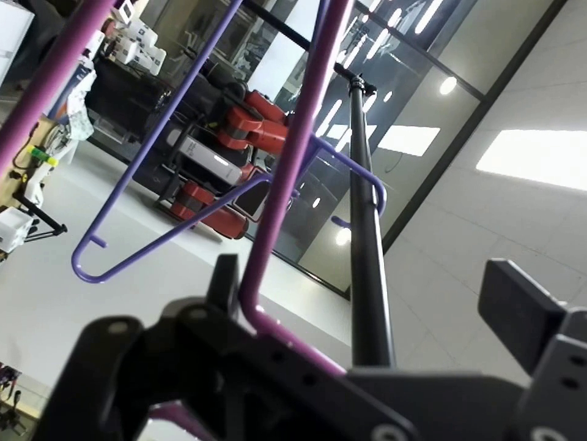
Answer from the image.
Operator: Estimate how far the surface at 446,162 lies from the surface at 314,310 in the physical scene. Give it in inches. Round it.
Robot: 59
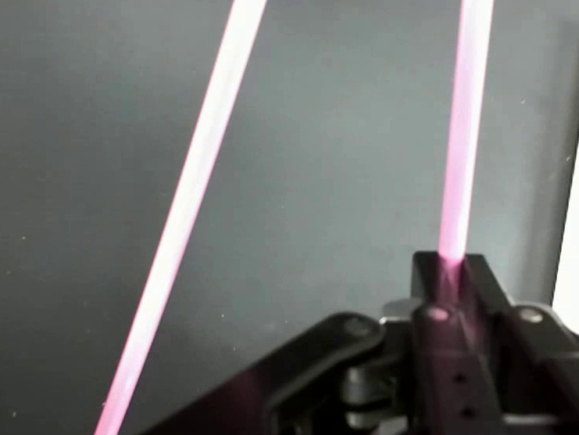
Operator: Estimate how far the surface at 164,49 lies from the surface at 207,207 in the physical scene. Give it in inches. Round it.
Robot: 4
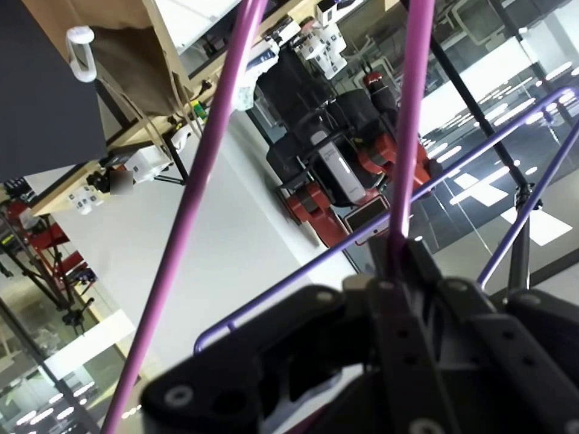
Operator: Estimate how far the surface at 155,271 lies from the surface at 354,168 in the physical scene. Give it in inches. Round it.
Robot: 48
